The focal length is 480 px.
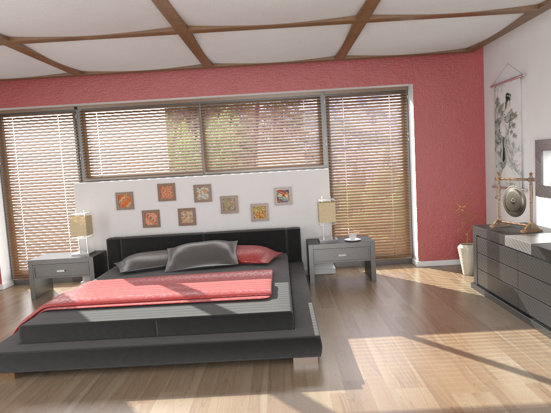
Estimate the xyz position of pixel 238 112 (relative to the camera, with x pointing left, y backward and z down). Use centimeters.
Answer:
(44, -560, -111)

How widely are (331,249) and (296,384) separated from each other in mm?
2338

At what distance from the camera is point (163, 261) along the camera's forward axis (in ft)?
15.6

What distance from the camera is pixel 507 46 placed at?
4.80 meters

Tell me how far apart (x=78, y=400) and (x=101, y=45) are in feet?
9.04

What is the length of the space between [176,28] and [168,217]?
239cm

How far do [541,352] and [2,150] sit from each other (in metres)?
5.81

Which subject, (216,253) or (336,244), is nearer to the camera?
(216,253)

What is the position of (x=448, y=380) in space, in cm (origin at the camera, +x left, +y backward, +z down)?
(-99, -274, 100)

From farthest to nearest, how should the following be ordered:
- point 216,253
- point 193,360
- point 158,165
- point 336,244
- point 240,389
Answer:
point 158,165, point 336,244, point 216,253, point 193,360, point 240,389

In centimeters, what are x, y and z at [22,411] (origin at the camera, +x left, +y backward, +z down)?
(142, -267, 114)

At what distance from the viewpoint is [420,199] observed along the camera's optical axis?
18.0 feet

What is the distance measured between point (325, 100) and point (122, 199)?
8.54 ft

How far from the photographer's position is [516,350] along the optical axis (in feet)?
10.1

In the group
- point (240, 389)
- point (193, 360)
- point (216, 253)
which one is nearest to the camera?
point (240, 389)

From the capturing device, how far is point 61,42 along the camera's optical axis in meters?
3.85

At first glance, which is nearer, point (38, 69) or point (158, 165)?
point (38, 69)

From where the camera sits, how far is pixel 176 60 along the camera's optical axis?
15.2ft

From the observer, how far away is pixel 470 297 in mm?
4288

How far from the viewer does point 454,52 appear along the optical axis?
511 centimetres

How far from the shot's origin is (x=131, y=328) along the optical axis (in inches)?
126

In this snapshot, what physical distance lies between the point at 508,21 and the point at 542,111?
848 mm

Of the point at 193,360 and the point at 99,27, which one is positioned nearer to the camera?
the point at 193,360
